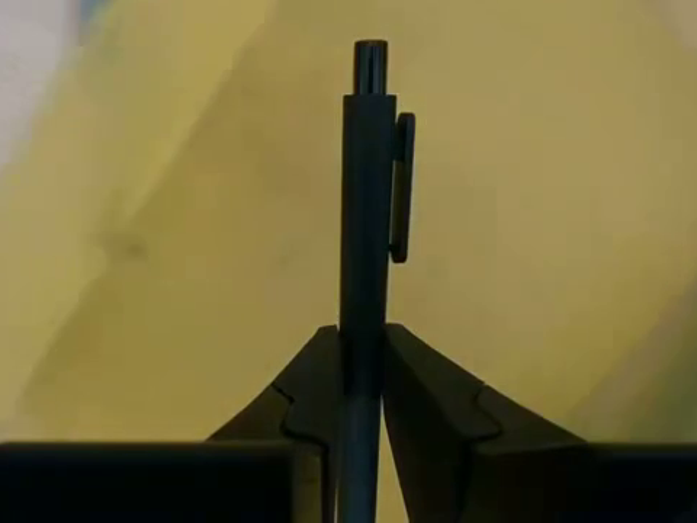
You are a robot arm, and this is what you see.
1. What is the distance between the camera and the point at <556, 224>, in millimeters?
161 mm from the camera.
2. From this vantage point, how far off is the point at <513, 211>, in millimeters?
159 mm.
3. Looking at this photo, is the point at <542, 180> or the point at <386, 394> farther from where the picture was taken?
The point at <542, 180> is further.
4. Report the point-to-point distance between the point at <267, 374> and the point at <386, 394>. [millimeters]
Estimated: 75 mm.
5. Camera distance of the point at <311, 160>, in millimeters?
Roughly 148 mm from the viewpoint.
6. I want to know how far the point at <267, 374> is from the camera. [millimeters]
160 mm from the camera.
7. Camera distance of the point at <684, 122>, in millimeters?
About 158 mm from the camera.
